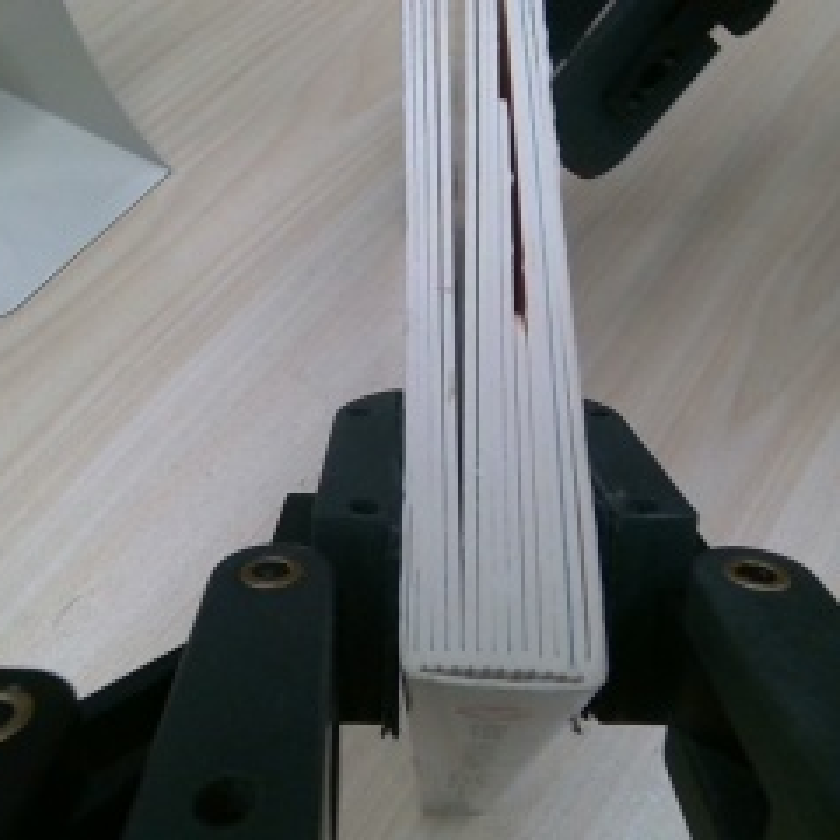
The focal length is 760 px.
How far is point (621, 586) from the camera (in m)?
0.08
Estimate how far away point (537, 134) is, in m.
0.10
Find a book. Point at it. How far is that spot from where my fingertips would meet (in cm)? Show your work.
Where the fingertips would meet: at (474, 470), depth: about 11.4 cm
Book: at (498, 593), depth: about 7.4 cm
Ahead = object depth - fingertip depth = 7.4 - 11.4 = -4.0 cm
Right of the fingertips: about -0.1 cm
Down from the fingertips: about 0.9 cm
Straight-line distance = sqrt(ahead^2 + right^2 + down^2) = sqrt((-4.0)^2 + (-0.1)^2 + 0.9^2) = 4.1 cm
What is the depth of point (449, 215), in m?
0.09
